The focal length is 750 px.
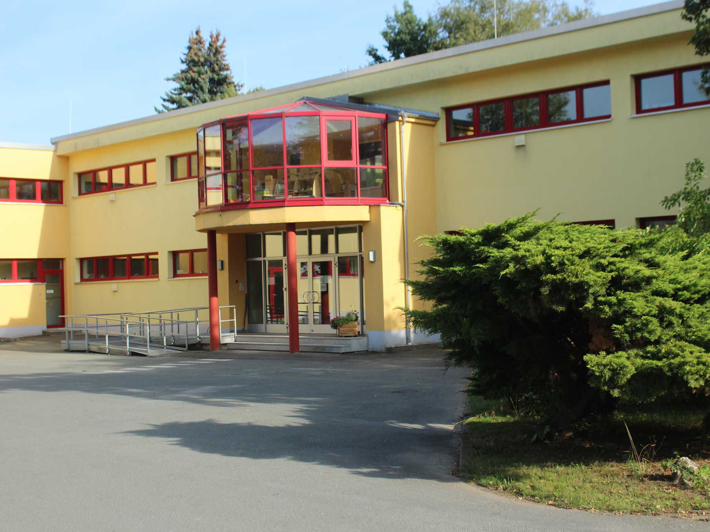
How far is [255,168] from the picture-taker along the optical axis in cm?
1895

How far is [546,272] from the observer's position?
645 cm

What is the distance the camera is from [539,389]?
7749 mm

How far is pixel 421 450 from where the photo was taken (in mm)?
8130

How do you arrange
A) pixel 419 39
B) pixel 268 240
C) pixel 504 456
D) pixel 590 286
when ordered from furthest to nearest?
pixel 419 39 > pixel 268 240 > pixel 504 456 > pixel 590 286

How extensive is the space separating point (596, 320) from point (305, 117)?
13.4 m

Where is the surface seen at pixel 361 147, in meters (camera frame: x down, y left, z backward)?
(-3.05, -0.16, -19.23)

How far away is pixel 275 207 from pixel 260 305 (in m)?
4.83

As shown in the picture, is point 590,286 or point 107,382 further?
point 107,382

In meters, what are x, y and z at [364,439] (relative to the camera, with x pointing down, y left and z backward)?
(2.01, -0.12, -8.68)

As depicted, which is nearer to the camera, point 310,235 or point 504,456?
point 504,456

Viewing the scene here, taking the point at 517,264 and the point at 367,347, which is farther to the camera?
the point at 367,347

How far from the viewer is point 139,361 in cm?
1921

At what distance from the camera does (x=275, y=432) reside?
9177 millimetres

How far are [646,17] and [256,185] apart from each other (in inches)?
388

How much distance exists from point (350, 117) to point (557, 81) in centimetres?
515

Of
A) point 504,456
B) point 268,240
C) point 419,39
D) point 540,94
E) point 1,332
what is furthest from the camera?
point 419,39

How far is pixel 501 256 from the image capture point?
674 cm

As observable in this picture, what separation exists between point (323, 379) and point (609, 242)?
8.37 meters

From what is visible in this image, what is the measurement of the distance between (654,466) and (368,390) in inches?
247

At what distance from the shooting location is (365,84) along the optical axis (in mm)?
21405

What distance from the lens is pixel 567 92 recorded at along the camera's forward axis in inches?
715

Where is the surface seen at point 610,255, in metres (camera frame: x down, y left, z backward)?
(-0.09, -2.21, -6.46)
